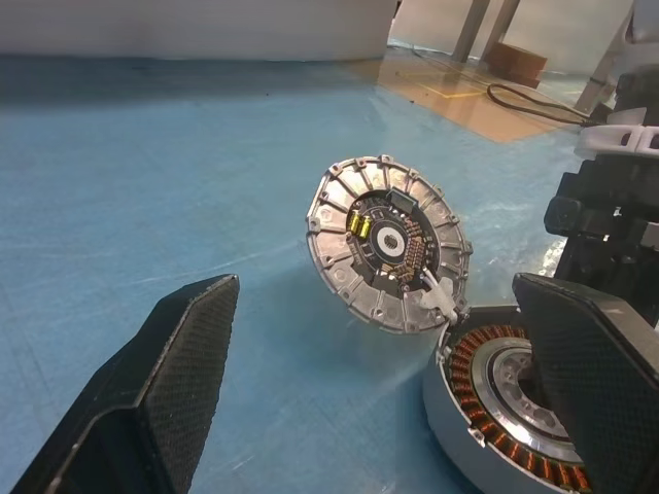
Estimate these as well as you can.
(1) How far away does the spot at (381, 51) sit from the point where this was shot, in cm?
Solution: 90.8 cm
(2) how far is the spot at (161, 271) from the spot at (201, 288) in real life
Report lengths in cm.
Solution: 17.7 cm
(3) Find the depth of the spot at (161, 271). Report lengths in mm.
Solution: 245 mm
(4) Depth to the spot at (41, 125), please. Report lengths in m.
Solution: 0.371 m
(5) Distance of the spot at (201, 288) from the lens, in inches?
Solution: 3.4 in
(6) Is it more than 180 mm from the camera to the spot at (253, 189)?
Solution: yes
